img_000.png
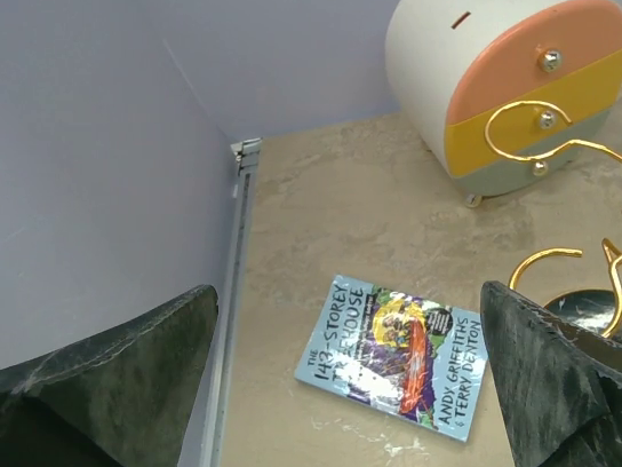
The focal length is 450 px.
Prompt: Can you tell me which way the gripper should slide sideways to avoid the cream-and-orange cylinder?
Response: Left.

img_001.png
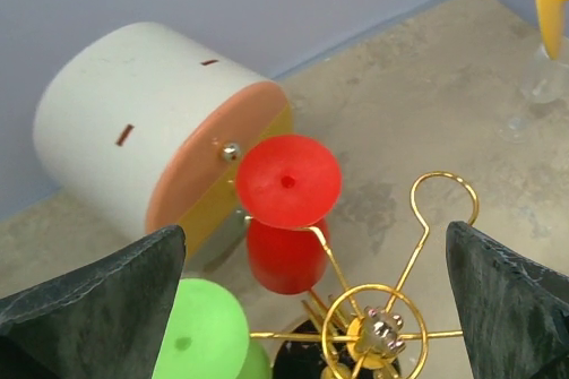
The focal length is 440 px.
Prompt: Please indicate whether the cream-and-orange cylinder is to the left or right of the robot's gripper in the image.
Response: Left.

